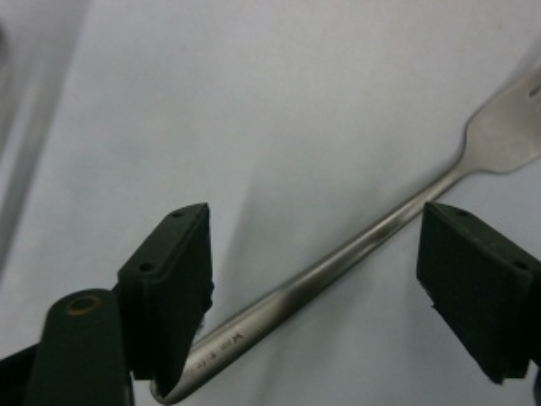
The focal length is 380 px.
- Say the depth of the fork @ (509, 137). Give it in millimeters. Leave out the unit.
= 117
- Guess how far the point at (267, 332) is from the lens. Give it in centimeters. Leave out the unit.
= 12.6
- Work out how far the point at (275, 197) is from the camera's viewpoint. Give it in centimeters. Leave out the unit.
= 12.6
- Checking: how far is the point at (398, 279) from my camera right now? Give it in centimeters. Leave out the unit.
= 12.3
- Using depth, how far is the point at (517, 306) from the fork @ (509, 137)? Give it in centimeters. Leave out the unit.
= 7.4
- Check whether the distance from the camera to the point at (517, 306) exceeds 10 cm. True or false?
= False
